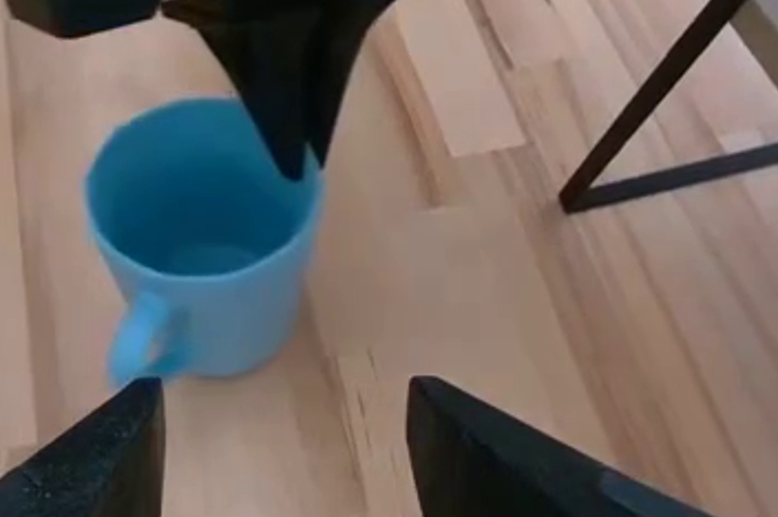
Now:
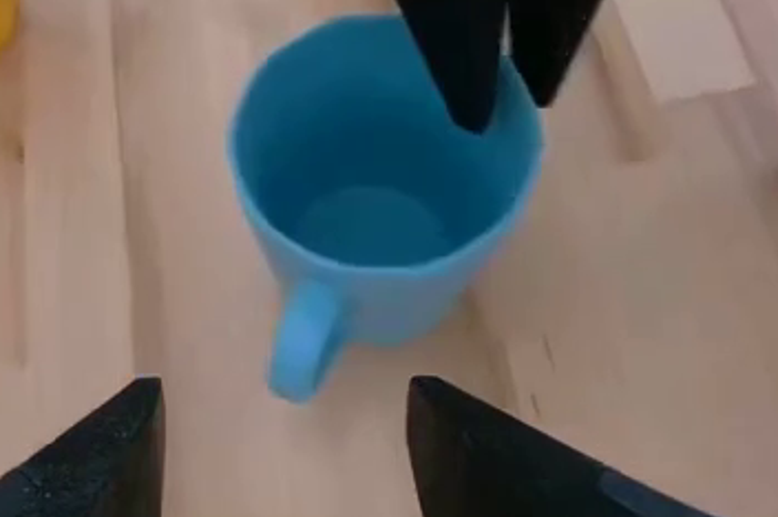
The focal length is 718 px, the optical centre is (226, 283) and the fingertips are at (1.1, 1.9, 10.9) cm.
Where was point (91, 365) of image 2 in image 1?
out of view
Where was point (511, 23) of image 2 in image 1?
[309, 104]
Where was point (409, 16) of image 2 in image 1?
[243, 97]
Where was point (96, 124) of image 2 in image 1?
out of view
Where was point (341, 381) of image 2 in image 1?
[205, 392]
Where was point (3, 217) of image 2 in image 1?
out of view
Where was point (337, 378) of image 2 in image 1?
[201, 390]
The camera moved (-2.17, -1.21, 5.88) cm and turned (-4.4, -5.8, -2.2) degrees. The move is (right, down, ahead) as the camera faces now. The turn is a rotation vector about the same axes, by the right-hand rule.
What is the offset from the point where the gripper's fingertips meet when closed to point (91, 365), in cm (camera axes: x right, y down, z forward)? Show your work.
Match in image 1: out of view, so can't triangulate
Depth by eye ≈ 29.6 cm
Right of the camera = (x − centre x) × depth ÷ focal length = (91 − 226) × 29.6 ÷ 718 = -5.6 cm
Down from the camera = (y − centre y) × depth ÷ focal length = (365 − 283) × 29.6 ÷ 718 = 3.4 cm
From the fingertips = (right, down, depth) − fingertips = (-5.6, 3.4, 29.6) − (1.1, 1.9, 10.9) = (-6.7, 1.5, 18.7) cm
If I closed now, would that point be between the fingertips? no
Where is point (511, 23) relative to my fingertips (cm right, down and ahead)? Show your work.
Match in image 1: (309, 104)
Lens distortion: small
Without the rotation = (309, 104) rotated by (4.4, 5.8, 2.2) degrees = (395, 45)
Parallax in x = 395 − 511 = -116 px
Pixels from centre = 395 − 226 = 169 px
Depth = (focal length × move right − pixels from centre × move ahead) ÷ parallax = (718 × (-2.17) − 169 × 5.88) ÷ (-116) = (-1558.06 − 993.72) ÷ (-116) = -2551.78 ÷ (-116) = 22.0 cm
Right of the camera = (x − centre x) × depth ÷ focal length = (511 − 226) × 22.0 ÷ 718 = 8.7 cm
Down from the camera = (y − centre y) × depth ÷ focal length = (23 − 283) × 22.0 ÷ 718 = -8.0 cm
From the fingertips = (right, down, depth) − fingertips = (8.7, -8.0, 22.0) − (1.1, 1.9, 10.9) = (7.6, -9.9, 11.1) cm
If I closed now, would that point be between the fingertips? no
